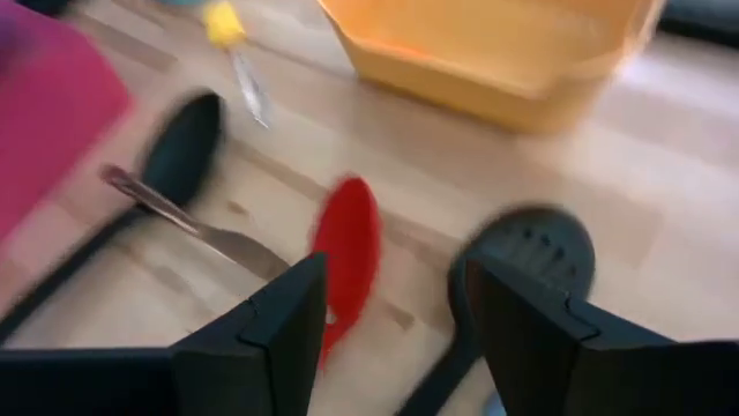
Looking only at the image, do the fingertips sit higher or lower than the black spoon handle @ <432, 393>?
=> higher
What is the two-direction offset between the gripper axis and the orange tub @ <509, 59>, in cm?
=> right 9.8 centimeters, then up 6.0 centimeters
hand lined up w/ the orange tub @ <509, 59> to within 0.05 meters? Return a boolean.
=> false
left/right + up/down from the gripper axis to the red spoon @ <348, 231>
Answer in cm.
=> left 2.2 centimeters, then down 3.1 centimeters
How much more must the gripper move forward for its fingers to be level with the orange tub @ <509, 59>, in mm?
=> 214 millimeters
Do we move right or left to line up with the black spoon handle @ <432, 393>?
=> right
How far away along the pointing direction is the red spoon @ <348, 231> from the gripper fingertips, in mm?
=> 96 millimeters
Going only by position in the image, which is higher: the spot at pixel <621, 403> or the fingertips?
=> the fingertips
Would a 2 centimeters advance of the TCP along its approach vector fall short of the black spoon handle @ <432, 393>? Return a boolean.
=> true
